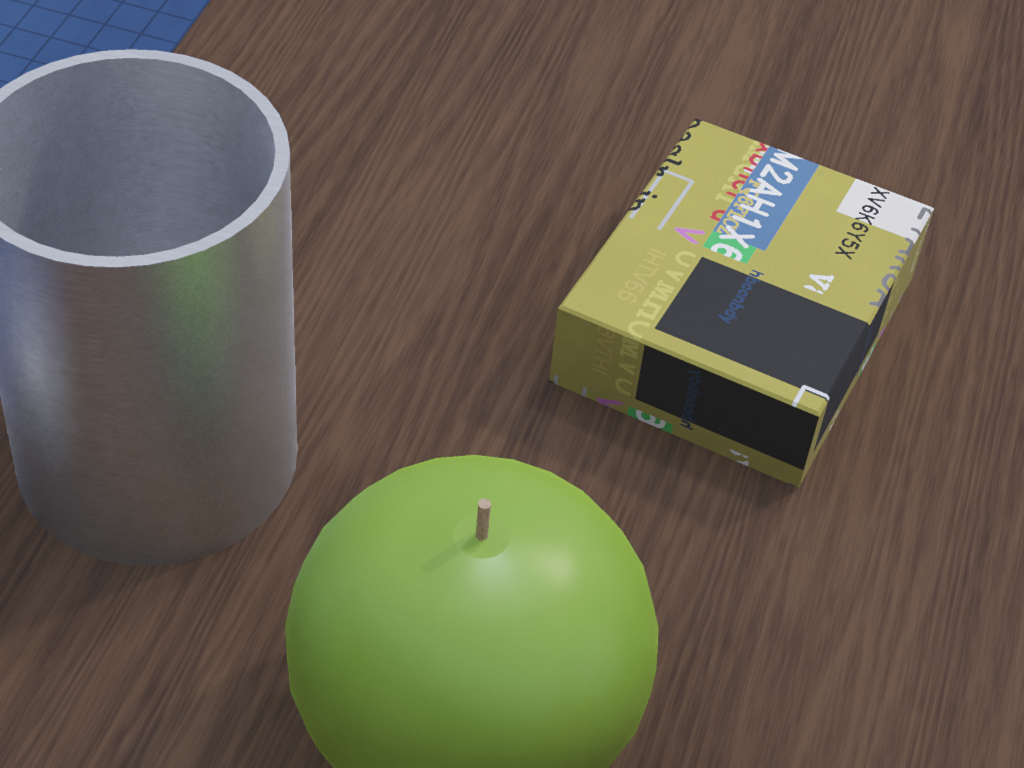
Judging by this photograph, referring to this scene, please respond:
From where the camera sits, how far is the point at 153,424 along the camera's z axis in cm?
41.3

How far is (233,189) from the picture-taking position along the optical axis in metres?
0.441

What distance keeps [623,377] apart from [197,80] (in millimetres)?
134

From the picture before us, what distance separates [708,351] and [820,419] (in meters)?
0.032

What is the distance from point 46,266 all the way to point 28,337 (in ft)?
0.086

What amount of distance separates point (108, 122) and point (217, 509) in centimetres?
9.3

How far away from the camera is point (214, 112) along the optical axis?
0.427 meters

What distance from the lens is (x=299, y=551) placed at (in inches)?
17.96

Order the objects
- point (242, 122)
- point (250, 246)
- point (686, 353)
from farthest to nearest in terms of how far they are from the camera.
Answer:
point (686, 353)
point (242, 122)
point (250, 246)

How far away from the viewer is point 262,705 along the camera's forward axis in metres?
0.427

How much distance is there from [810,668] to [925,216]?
5.39 inches

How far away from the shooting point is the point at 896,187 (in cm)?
56.1

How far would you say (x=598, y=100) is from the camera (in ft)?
1.900

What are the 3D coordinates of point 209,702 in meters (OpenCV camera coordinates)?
(-0.069, 0.072, 0.426)

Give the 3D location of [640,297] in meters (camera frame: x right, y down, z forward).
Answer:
(0.033, -0.022, 0.481)

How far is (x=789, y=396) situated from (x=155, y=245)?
160 millimetres

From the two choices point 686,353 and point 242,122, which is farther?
point 686,353

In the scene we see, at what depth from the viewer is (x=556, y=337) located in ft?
1.592

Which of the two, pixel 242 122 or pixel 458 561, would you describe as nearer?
pixel 458 561

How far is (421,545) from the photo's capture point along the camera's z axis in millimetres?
371

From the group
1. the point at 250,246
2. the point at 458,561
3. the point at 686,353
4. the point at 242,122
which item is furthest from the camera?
the point at 686,353

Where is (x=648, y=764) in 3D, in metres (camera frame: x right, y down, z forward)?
(0.031, 0.086, 0.423)
